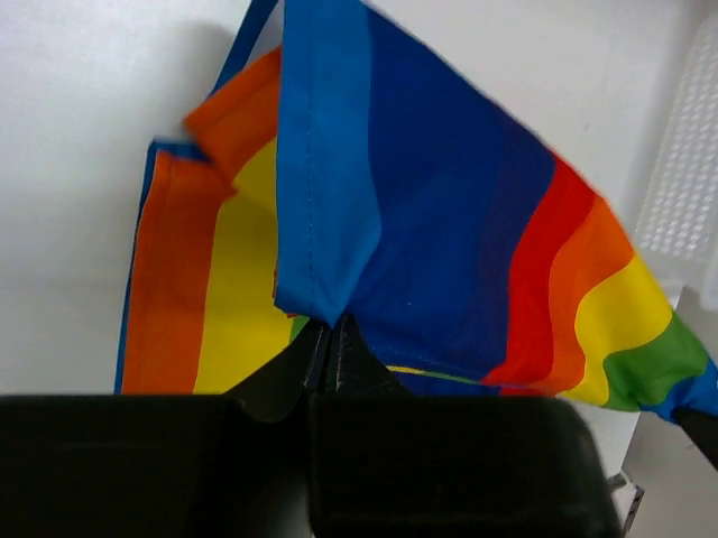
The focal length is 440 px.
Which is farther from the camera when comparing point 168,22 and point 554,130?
point 554,130

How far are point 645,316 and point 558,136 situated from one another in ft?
0.62

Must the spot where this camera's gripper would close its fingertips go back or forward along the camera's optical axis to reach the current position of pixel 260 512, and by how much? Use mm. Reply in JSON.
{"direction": "back", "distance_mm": 97}

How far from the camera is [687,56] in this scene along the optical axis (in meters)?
0.49

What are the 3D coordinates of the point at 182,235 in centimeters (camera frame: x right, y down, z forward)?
(-10.7, -2.4, 27.9)

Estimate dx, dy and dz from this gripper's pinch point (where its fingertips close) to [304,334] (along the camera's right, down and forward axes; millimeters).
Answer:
(-7, 0, -30)

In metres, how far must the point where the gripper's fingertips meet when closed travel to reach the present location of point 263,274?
0.17

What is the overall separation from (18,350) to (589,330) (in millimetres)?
396

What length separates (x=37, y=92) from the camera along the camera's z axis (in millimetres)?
228

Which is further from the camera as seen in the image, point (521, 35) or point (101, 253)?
point (521, 35)

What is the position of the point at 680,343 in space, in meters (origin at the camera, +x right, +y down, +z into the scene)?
(0.272, 0.058, 0.359)

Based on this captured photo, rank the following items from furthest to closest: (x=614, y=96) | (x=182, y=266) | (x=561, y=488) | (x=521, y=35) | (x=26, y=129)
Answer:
(x=614, y=96) > (x=521, y=35) > (x=182, y=266) > (x=26, y=129) > (x=561, y=488)

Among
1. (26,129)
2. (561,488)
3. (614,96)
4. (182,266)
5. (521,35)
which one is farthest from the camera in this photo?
(614,96)

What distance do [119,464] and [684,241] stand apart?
1.963 ft

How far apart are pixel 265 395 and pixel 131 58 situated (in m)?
0.24

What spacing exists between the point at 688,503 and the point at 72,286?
930 mm

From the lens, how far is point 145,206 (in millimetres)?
262

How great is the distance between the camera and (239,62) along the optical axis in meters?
0.27

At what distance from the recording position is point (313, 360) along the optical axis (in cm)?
10.0

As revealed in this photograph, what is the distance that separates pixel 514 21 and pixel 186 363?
372mm

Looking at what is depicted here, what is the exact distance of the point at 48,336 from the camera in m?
0.27

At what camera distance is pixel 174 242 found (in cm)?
27.8

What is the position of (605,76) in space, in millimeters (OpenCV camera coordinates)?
(253, -195, 432)

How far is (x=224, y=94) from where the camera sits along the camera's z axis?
9.83 inches

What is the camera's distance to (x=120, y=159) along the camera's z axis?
255 millimetres

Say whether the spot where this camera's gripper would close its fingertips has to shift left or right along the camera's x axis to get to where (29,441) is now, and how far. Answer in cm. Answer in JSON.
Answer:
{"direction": "left", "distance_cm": 1.8}

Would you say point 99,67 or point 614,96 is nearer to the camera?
point 99,67
